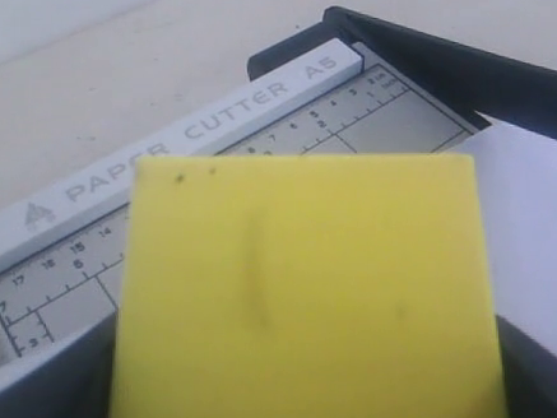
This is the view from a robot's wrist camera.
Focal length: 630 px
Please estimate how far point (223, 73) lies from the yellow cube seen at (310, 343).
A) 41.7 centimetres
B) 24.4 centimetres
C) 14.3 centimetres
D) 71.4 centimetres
B
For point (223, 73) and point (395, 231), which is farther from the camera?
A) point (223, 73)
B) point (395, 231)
A
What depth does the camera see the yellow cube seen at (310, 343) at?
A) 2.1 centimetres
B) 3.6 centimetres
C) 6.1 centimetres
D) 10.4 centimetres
D
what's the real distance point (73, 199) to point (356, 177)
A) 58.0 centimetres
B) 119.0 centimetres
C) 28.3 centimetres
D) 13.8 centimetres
D
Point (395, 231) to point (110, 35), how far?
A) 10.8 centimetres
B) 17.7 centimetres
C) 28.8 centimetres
C
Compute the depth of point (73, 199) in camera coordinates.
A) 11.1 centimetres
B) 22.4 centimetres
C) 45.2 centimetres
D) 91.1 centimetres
B
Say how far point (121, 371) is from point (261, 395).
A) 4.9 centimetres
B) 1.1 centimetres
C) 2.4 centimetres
C
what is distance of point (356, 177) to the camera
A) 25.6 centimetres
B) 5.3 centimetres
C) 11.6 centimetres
C
